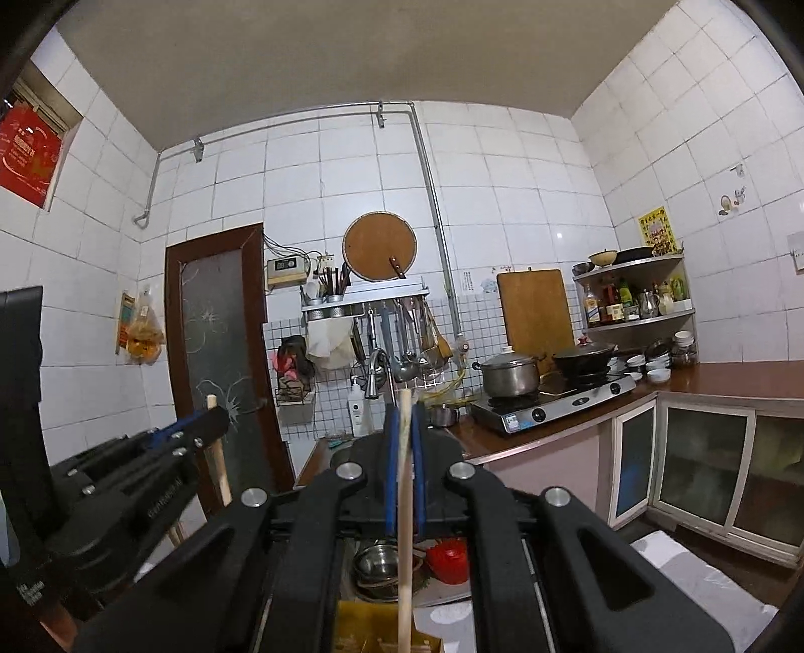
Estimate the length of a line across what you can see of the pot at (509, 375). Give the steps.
Real size ~ 24.1 cm
Edge pixels: (483, 387), (537, 361)
Apparent size = sqrt((537 - 483)**2 + (387 - 361)**2) = 60 px
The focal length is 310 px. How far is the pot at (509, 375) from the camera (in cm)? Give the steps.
Distance = focal length * real size / apparent size = 310 * 24.1 / 60 = 124.5 cm
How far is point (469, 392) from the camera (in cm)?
148.0
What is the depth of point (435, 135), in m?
1.62
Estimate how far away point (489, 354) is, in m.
1.53
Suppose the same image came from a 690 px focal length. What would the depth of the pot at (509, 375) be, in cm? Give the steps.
Distance = focal length * real size / apparent size = 690 * 24.1 / 60 = 277.1 cm
